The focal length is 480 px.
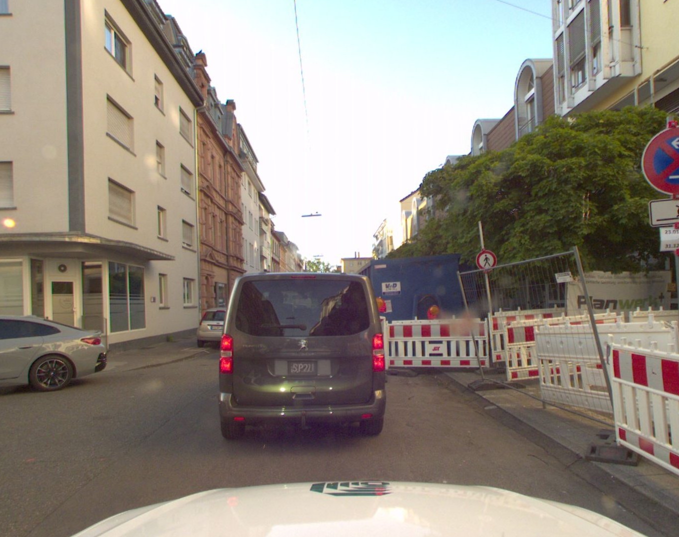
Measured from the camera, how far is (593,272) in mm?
9656

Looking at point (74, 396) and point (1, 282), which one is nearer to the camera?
point (74, 396)

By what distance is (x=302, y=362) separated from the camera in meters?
5.10

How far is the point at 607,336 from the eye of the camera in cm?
448

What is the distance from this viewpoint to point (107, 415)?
22.2 ft

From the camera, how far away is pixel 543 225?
29.5 feet

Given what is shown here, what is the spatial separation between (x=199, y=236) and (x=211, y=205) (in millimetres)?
4091

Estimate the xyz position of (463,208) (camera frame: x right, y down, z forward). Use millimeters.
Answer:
(2745, -1282, 10808)

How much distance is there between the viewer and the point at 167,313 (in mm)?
20937

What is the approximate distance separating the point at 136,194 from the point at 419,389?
45.9ft

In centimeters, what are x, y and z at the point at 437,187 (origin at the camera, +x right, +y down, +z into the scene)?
(240, -195, 1209)

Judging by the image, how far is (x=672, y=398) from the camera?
3.60 m

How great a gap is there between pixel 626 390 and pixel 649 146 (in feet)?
7.02

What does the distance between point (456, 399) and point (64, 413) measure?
233 inches

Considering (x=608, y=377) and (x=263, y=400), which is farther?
(x=263, y=400)

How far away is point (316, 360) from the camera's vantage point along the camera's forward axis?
511cm

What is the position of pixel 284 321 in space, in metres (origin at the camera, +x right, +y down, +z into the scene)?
(-0.59, 0.57, 5.15)

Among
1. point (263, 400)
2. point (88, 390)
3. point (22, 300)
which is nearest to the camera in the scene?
point (263, 400)

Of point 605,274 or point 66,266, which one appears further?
point 66,266

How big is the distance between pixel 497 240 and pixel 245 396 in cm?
775

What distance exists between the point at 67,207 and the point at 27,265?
78.2 inches

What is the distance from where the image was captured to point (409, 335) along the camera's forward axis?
10352 millimetres

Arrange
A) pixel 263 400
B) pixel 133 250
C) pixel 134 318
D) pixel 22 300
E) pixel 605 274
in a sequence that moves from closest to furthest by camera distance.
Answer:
pixel 263 400 < pixel 605 274 < pixel 22 300 < pixel 133 250 < pixel 134 318
